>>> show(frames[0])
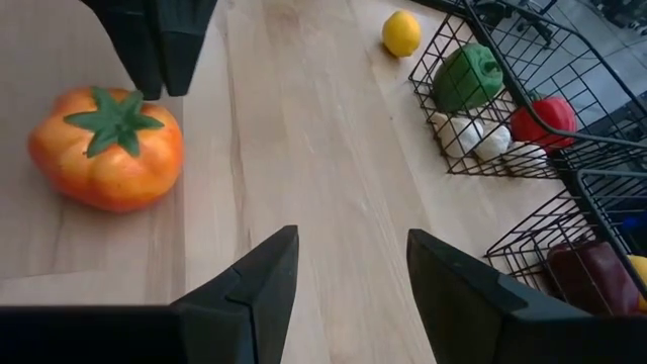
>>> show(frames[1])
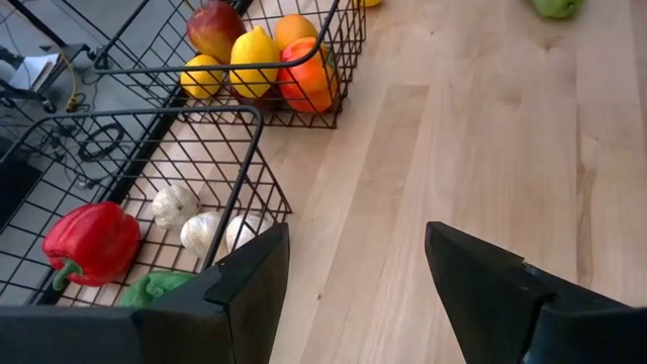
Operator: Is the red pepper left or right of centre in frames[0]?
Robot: right
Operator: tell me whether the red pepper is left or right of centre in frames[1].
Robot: left
